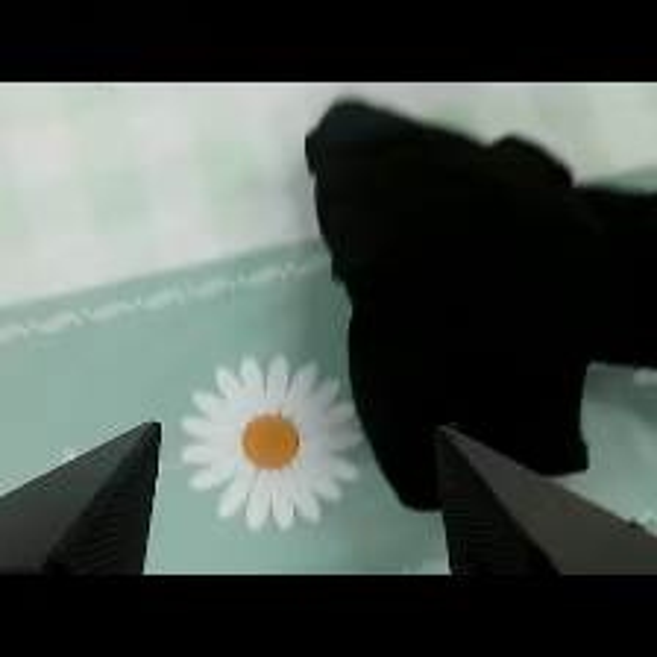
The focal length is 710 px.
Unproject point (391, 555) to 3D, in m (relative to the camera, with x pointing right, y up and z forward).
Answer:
(0.057, -0.145, 0.473)

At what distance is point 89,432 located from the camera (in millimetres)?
459

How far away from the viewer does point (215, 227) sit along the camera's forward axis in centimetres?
46.7

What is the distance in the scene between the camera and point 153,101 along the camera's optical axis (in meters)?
0.47

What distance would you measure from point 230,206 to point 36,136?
0.440ft

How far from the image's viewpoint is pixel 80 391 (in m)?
0.46

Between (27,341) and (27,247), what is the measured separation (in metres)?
0.06

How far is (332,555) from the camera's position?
470 mm

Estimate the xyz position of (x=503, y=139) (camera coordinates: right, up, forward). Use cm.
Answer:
(13.2, 13.5, 47.3)

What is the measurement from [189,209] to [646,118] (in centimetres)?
32.1

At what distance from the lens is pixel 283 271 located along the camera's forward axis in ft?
1.54

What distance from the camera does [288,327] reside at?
1.534 ft

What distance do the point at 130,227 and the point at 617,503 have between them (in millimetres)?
378

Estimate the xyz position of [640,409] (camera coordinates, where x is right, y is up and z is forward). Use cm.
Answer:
(23.0, -4.8, 48.4)

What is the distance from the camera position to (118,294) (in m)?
0.46

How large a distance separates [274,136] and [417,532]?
0.28 m

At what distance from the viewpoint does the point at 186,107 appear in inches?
18.48

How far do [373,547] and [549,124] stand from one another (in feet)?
1.02
